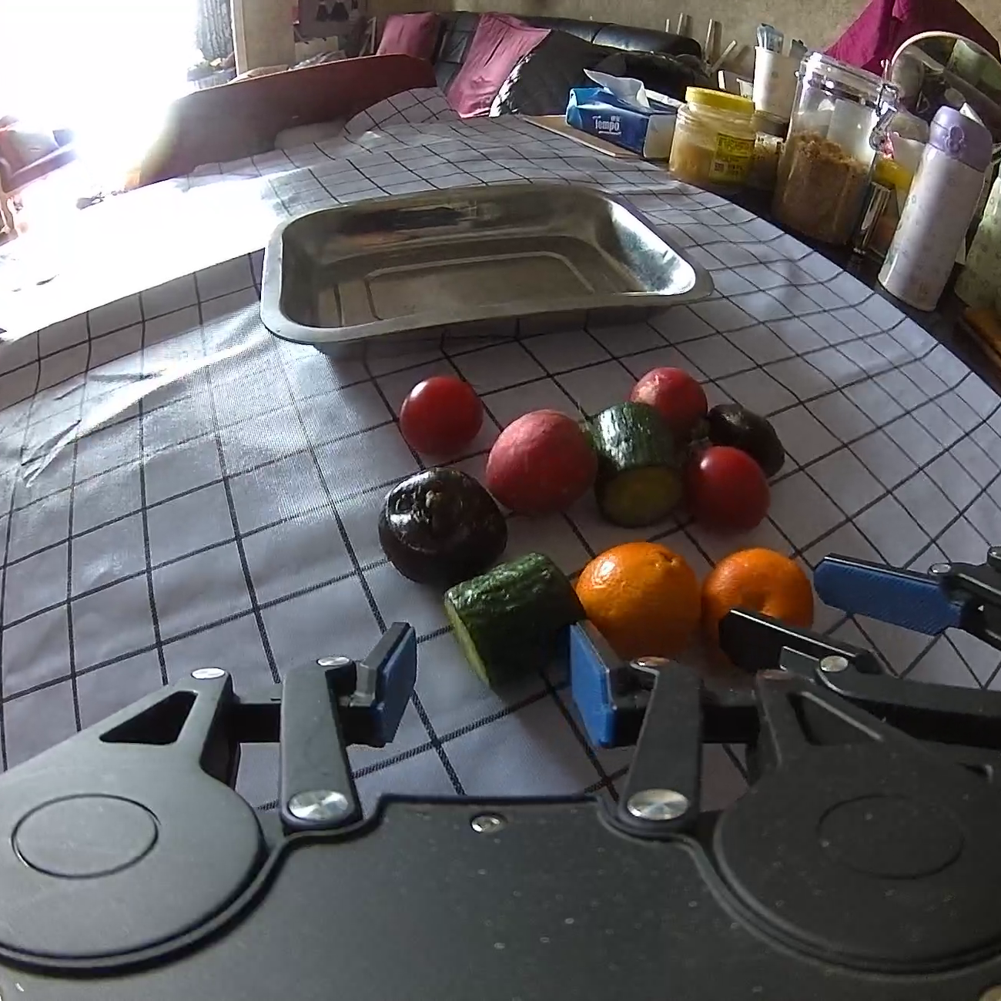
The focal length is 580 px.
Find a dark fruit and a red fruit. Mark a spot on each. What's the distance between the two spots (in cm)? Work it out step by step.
Dark fruit: at (440, 522), depth ~ 18.9 cm
Red fruit: at (539, 460), depth ~ 19.7 cm
Difference across the image ~ 3.9 cm
Depth difference = 19.7 - 18.9 = 0.8 cm
Total distance = sqrt(difference across the image**2 + depth difference**2) = sqrt(3.9**2 + 0.8**2) = 4.0 cm
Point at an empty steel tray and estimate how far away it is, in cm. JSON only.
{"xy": [487, 323], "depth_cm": 28.1}
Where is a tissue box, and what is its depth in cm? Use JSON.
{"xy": [610, 118], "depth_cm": 57.1}
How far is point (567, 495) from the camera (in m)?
0.203
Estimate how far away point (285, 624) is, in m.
0.190
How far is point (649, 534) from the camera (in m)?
0.221
